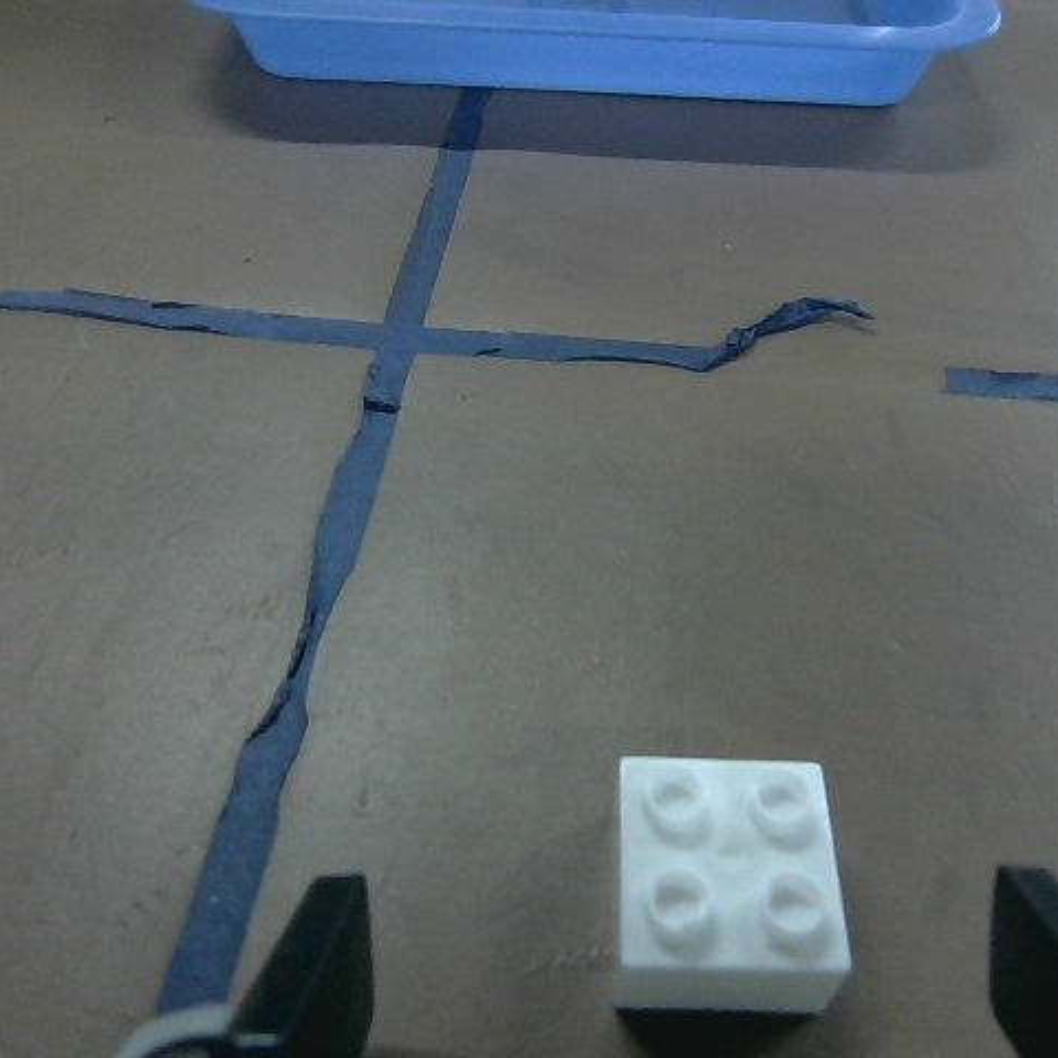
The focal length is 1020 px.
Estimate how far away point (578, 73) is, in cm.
32.2
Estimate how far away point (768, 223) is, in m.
0.296
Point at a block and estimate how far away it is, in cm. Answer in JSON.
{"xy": [730, 880], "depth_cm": 14.6}
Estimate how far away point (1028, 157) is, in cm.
32.9
